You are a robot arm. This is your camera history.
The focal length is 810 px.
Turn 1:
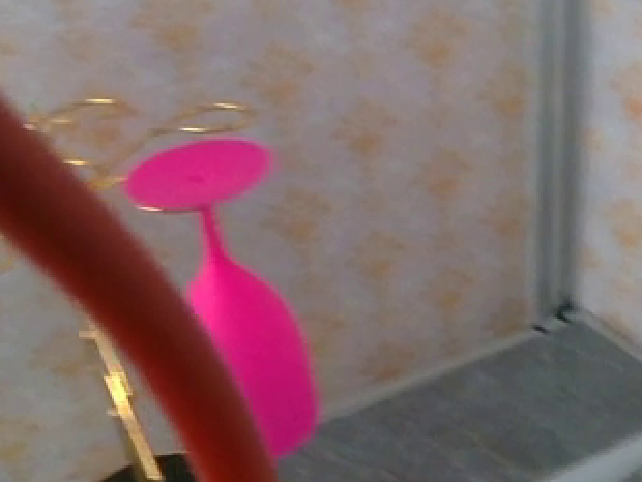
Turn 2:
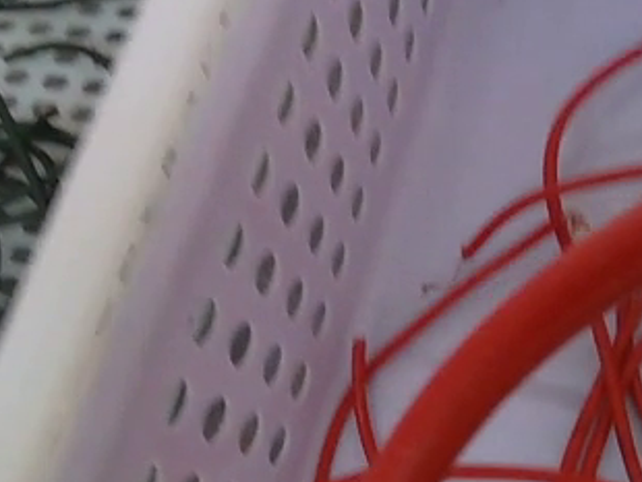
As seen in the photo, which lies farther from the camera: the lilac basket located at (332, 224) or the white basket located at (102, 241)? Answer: lilac basket
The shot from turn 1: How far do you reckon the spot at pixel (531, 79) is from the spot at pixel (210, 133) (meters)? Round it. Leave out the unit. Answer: 0.30
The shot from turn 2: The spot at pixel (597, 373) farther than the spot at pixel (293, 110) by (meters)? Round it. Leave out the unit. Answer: 0.03
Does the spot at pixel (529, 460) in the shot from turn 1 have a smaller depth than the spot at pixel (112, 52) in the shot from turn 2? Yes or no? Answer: No
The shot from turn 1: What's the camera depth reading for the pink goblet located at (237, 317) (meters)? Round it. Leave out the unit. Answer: 0.43
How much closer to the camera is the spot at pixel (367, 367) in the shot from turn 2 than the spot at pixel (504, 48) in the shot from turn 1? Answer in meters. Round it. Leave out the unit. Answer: 0.52
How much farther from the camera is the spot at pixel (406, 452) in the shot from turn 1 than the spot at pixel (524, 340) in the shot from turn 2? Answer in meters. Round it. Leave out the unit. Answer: 0.60
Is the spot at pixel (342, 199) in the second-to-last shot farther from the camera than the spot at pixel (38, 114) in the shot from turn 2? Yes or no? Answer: Yes
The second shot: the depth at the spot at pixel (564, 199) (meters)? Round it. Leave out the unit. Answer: 0.19
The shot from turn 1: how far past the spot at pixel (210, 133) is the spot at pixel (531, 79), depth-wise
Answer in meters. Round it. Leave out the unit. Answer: 0.10
